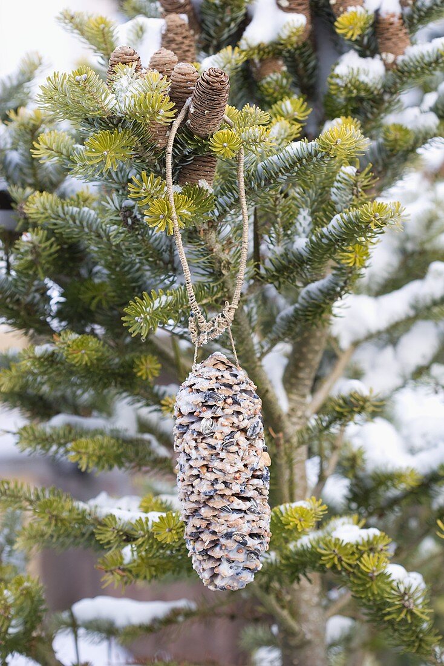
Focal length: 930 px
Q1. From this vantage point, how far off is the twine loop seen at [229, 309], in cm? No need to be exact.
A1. 61 cm.

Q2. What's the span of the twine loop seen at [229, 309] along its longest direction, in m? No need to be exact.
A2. 0.18 m.

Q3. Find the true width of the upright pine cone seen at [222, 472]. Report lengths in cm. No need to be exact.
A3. 6 cm.

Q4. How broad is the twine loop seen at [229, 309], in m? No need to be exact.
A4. 0.04 m.

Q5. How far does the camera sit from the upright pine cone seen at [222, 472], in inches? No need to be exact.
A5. 23 in.

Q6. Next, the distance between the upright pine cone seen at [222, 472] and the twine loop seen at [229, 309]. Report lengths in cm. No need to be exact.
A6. 11 cm.

